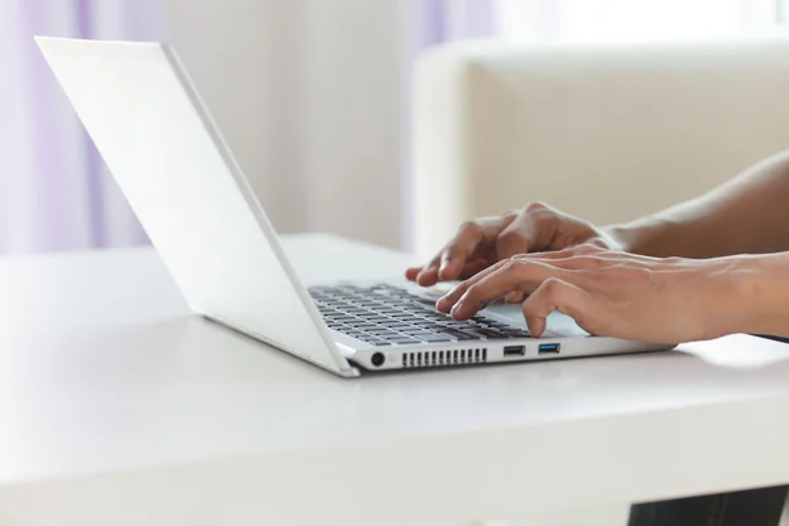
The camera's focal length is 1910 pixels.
Euclidean the spot at column 280, row 272–the laptop @ column 247, row 243:
3.9 cm
Distance (the spot at column 481, row 253, the spot at column 547, row 238):
4.9 cm
less depth (the spot at column 481, row 253 vs the laptop @ column 247, row 243):
The laptop @ column 247, row 243
depth at the spot at column 280, row 272:
104.4 cm
the spot at column 685, row 280 camera distance:
110.9 cm
the spot at column 547, row 238 depth (from camera):
137.0 cm
